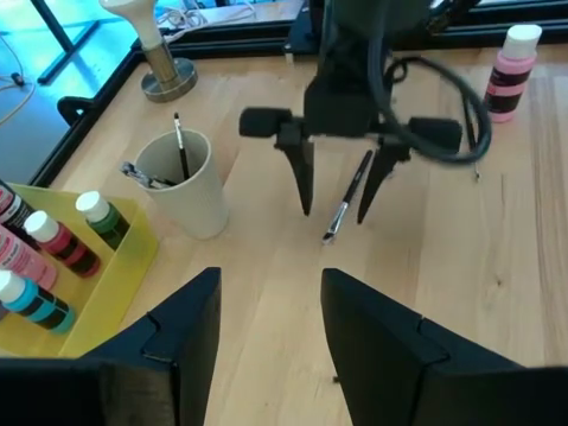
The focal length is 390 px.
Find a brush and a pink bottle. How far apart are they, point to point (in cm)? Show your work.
Brush: at (350, 196), depth ~ 42.5 cm
Pink bottle: at (511, 71), depth ~ 38.3 cm
Gap across the image ~ 19.5 cm
Depth gap = 42.5 - 38.3 = 4.2 cm
Straight-line distance = sqrt(gap across the image**2 + depth gap**2) = sqrt(19.5**2 + 4.2**2) = 19.9 cm
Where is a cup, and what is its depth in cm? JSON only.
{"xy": [184, 185], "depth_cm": 35.8}
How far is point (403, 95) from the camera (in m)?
0.498
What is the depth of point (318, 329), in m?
0.353
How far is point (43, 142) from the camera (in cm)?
226.5
